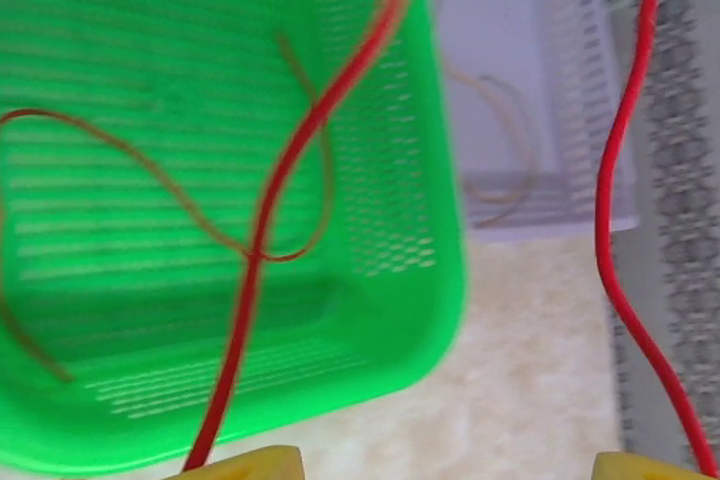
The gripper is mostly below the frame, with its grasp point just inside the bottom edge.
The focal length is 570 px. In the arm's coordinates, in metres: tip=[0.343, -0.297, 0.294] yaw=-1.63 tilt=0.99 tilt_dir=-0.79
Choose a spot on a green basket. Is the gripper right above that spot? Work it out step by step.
Green basket: at (136, 29)
Where the gripper would land: (114, 426)
Gap right in the picture ≈ 0.007 m
Gap up in the picture ≈ 0.221 m
Picture right, in the arm's axes = (cos(yaw), sin(yaw)) = (cos(-1.63), sin(-1.63)) = (-0.059, -0.998)
Picture up, in the arm's axes = (-sin(yaw), cos(yaw)) = (0.998, -0.059)
Move = gap right · picture right + gap up · picture up = 0.007 · (-0.059, -0.998) + 0.221 · (0.998, -0.059) = (0.220, -0.020) m
Target = tip + move = (0.343, -0.297) + (0.220, -0.020) = (0.563, -0.317) m
Length of the move = √(0.220² + (-0.020)²) = 0.221 m
Lined up (within 0.02 m)? 0.221 ≥ 0.02, so no
